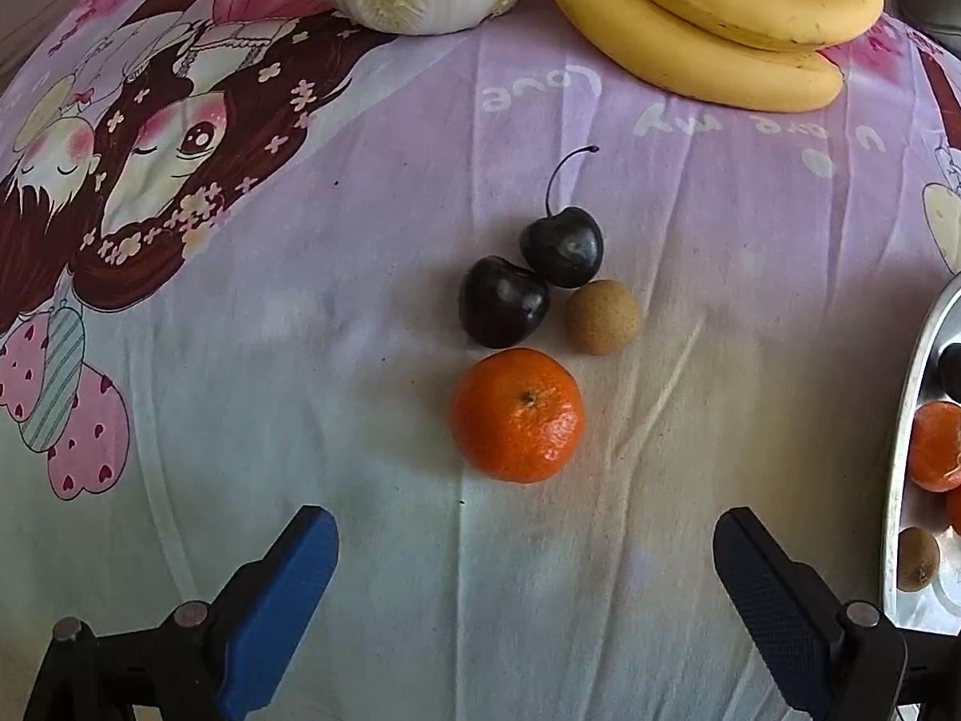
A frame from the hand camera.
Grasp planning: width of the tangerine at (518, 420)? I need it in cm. About 4 cm.
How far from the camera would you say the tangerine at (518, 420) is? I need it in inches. About 5 in.
